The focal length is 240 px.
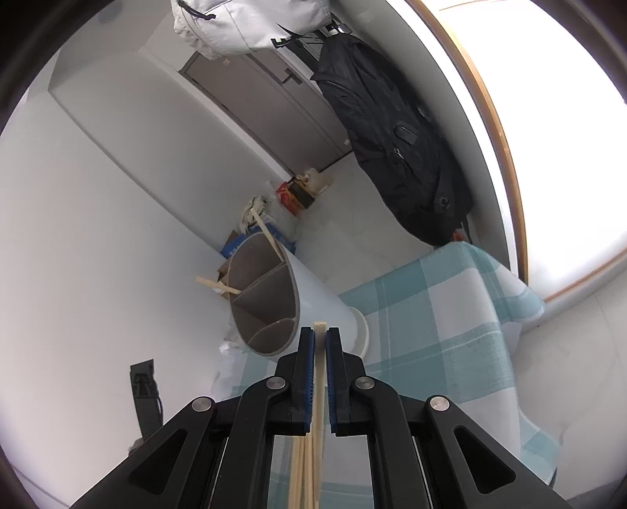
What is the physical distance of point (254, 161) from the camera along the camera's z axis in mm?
2207

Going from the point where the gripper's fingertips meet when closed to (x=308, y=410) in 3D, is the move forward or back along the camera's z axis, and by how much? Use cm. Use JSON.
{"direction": "back", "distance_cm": 6.2}

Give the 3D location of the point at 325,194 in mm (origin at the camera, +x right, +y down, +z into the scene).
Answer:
(30, -642, 1940)

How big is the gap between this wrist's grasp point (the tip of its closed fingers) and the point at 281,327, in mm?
124

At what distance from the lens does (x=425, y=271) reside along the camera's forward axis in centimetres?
29.6

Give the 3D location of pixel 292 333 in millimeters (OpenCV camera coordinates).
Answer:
(-28, 59, 224)

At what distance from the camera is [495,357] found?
0.561 ft

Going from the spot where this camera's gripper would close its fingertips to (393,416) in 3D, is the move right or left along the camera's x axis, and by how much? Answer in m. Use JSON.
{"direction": "right", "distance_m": 0.019}

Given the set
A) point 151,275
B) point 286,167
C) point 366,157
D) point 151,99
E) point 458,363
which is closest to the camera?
point 458,363

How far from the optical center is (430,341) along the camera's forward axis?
0.23 m

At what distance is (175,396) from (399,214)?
1162 mm

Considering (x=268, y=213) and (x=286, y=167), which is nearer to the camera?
(x=268, y=213)

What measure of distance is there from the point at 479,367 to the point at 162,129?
85.67 inches

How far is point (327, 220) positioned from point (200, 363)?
1174 mm

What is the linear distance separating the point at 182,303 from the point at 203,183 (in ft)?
3.09

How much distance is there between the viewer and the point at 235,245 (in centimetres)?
139.8

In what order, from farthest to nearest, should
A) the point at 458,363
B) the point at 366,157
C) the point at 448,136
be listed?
1. the point at 366,157
2. the point at 448,136
3. the point at 458,363

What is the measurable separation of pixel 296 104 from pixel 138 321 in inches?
87.84

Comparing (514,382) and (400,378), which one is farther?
(400,378)

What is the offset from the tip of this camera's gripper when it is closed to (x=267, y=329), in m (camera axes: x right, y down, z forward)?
(-0.060, 0.028, 0.127)

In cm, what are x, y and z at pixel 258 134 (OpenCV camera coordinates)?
(-66.8, -144.7, 221.0)

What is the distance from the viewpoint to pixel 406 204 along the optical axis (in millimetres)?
421

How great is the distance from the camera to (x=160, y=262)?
3.553 ft

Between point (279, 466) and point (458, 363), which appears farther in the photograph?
point (279, 466)

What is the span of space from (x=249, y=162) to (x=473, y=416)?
2474 mm

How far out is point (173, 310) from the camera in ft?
3.44

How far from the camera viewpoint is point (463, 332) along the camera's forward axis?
211mm
